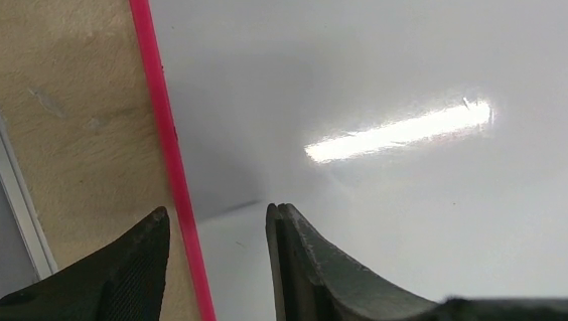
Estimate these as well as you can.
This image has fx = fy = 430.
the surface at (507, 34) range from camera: 16.3cm
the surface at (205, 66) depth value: 14.4cm
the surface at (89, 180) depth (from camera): 15.0cm
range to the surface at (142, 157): 15.1cm
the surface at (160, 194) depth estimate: 15.8cm
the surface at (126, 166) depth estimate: 15.1cm
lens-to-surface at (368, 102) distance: 16.2cm
